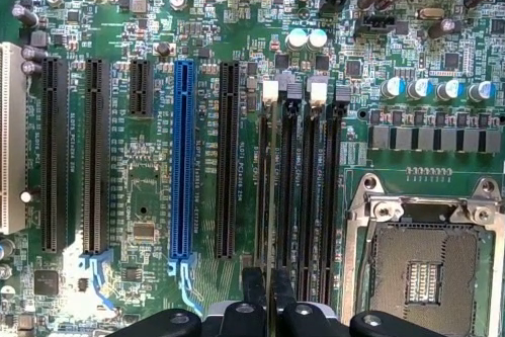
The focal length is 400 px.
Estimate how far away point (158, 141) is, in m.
0.191
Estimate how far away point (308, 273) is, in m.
0.190
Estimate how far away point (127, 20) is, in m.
0.189
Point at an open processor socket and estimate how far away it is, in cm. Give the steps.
Pixel: (422, 275)
Edge pixels: (343, 261), (503, 267)
Span in pixels = sqrt((503 - 343)**2 + (267 - 261)**2) = 160 px
True span ~ 7.8 cm
Depth = focal length * true span / span in pixels = 400 * 7.8 / 160 = 19.5 cm
